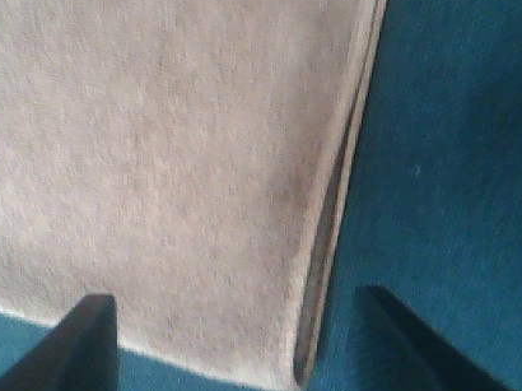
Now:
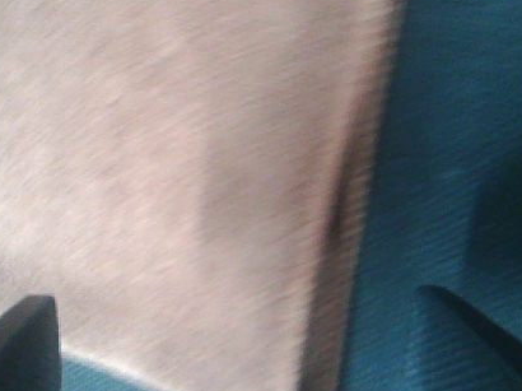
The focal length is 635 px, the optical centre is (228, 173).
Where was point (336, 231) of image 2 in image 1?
[324, 216]
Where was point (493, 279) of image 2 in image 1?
[445, 250]
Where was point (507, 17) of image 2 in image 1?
[459, 52]
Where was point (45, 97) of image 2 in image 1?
[70, 104]
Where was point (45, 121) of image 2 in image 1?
[68, 125]
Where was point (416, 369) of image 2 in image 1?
on the gripper
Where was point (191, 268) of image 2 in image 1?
[196, 251]
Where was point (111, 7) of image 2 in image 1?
[140, 30]
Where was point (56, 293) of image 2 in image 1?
[65, 279]
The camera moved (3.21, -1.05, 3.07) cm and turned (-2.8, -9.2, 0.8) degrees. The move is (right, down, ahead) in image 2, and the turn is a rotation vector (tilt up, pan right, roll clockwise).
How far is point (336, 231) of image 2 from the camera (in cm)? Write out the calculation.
Match in image 1: (324, 216)
Lens distortion: small
Corrected for the turn = (324, 216) rotated by (2.8, 9.2, -0.8) degrees = (432, 184)
Disparity in x = 432 − 336 = 96 px
Pixels from centre = 432 − 228 = 204 px
Depth = (focal length × move right − pixels from centre × move ahead) ÷ disparity = (635 × 3.21 − 204 × 3.07) ÷ 96 = (2038.35 − 626.28) ÷ 96 = 1412.07 ÷ 96 = 14.7 cm
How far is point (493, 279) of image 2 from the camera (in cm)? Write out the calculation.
Match in image 1: (445, 250)
Lens distortion: small
Corrected for the turn = (445, 250) rotated by (2.8, 9.2, -0.8) degrees = (566, 219)
Disparity in x = 566 − 493 = 73 px
Pixels from centre = 566 − 228 = 338 px
Depth = (focal length × move right − pixels from centre × move ahead) ÷ disparity = (635 × 3.21 − 338 × 3.07) ÷ 73 = (2038.35 − 1037.66) ÷ 73 = 1000.69 ÷ 73 = 13.7 cm
